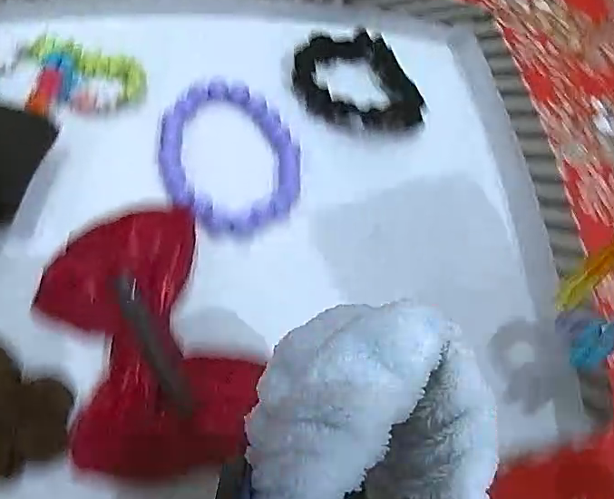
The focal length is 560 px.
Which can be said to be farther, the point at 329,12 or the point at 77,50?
the point at 329,12

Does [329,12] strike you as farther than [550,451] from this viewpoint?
Yes

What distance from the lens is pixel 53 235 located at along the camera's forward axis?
20.2 cm

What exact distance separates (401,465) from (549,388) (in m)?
0.158

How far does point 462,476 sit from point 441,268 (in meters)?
0.147

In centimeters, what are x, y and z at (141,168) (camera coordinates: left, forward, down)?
(6.8, 22.3, -3.5)

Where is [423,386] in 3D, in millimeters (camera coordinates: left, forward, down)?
(-25, 113, 28)

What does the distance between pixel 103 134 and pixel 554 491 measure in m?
0.261

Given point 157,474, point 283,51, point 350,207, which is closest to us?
point 157,474

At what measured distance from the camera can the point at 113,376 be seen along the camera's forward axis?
0.180 metres

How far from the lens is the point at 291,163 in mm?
240

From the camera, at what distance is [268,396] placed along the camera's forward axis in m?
0.119

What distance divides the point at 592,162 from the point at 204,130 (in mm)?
242

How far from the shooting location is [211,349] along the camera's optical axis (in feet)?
0.668

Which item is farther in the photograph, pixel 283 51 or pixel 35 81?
pixel 283 51

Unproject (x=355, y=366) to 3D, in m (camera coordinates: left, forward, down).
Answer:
(-0.010, 0.110, 0.023)

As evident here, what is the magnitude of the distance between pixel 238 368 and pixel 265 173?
0.087 m

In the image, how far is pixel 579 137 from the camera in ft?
1.079

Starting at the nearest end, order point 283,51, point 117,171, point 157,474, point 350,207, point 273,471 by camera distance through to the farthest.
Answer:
1. point 273,471
2. point 157,474
3. point 117,171
4. point 350,207
5. point 283,51

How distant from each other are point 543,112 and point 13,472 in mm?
339

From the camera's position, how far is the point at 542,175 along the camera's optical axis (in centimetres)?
25.7

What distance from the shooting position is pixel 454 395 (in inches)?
4.62

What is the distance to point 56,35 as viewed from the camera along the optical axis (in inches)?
9.20
